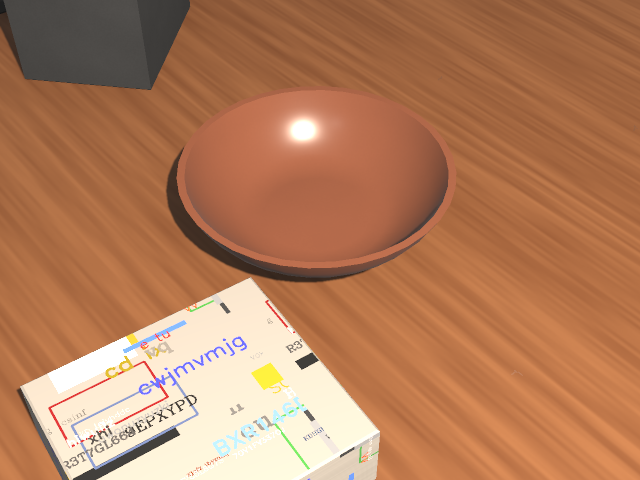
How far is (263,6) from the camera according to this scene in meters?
0.497

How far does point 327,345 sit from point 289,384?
1.94 inches

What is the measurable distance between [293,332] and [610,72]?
24.8cm

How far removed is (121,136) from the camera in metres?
0.415

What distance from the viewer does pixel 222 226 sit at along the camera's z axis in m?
0.356

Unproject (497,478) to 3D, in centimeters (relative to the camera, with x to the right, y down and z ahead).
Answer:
(5.7, 7.7, 29.0)

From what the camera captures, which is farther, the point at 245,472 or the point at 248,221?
the point at 248,221

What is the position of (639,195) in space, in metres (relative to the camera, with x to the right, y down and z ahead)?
(0.137, -0.019, 0.387)

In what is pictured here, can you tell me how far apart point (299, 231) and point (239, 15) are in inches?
6.93

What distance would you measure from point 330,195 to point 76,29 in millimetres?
148

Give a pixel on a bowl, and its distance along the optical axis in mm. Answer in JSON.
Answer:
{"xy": [316, 180], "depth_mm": 387}

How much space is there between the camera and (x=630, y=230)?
1.219ft

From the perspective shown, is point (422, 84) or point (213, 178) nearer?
point (213, 178)

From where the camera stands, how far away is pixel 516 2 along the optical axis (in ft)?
1.642

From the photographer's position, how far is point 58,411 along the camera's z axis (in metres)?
0.274

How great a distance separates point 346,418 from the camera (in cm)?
27.2

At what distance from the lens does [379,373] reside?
1.049 feet

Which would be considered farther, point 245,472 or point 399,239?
point 399,239
